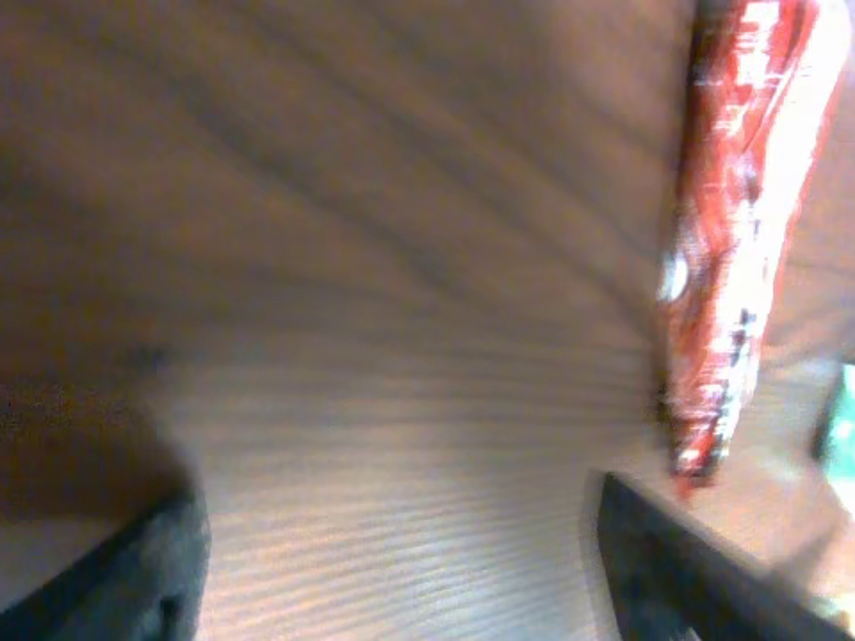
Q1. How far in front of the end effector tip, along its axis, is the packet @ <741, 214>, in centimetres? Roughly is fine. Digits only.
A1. 10

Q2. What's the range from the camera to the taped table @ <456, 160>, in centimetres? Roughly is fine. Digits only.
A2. no taped table in view

